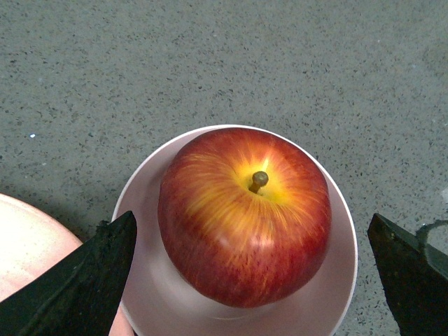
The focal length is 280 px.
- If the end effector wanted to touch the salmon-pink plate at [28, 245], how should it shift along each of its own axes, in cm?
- Move the gripper 11 cm to the left, 4 cm down and 2 cm forward.
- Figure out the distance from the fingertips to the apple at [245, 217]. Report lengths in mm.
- Looks like 6 mm.
